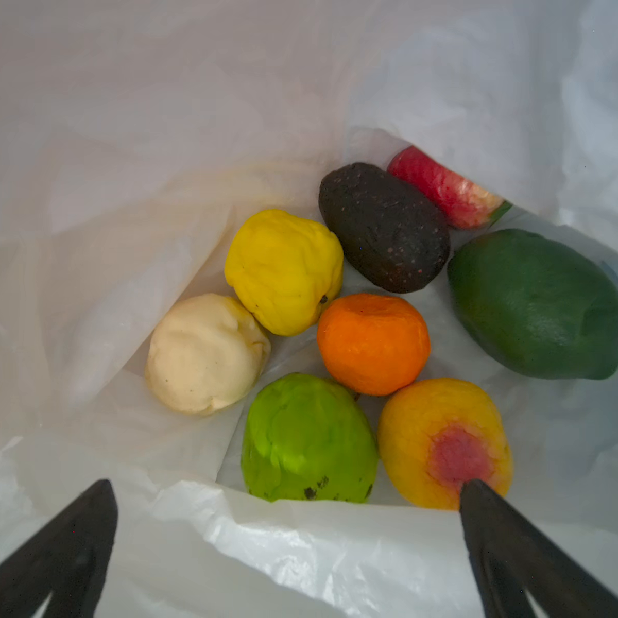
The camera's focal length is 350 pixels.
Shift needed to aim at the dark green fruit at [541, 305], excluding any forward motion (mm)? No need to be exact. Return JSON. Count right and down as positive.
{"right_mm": 122, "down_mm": -11}

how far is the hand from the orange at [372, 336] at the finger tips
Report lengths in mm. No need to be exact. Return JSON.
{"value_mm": 105}

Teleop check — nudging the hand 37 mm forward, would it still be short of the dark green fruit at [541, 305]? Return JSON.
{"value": true}

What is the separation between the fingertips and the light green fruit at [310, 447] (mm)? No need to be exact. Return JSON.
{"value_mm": 79}

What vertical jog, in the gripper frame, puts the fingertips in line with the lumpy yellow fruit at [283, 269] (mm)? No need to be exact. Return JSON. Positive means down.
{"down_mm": -19}

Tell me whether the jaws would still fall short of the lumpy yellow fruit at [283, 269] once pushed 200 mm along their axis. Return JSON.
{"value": false}

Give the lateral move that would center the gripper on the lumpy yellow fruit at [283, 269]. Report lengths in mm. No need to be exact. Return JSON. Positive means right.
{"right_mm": -4}

